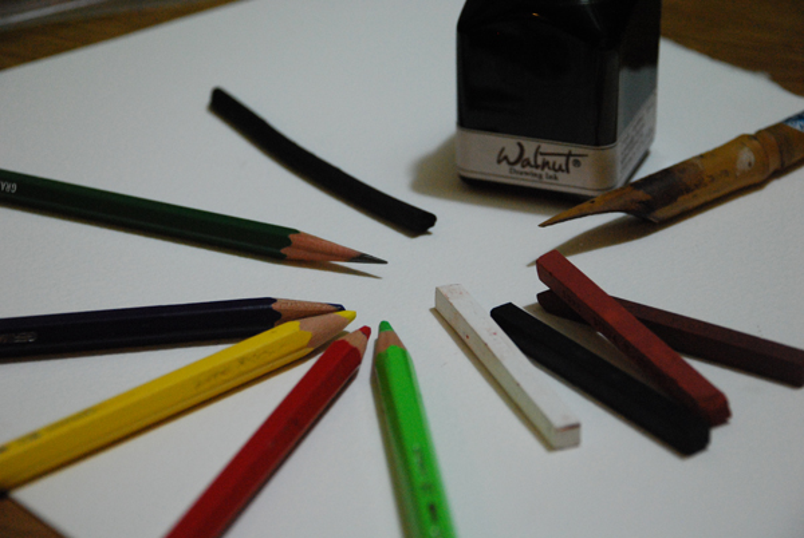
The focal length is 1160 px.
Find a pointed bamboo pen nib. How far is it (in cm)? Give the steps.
Pixel: (603, 205)
Opposite edges: (539, 225), (643, 196)
Span in pixels = √((643 − 539)² + (225 − 196)²) = 108 px
Actual span ≈ 2.5 cm
Distance from the camera = focal length × actual span ÷ span in pixels = 1160 × 2.5 ÷ 108 = 26.9 cm
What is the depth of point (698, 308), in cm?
24.8
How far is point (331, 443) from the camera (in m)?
0.219
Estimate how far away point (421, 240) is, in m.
0.278
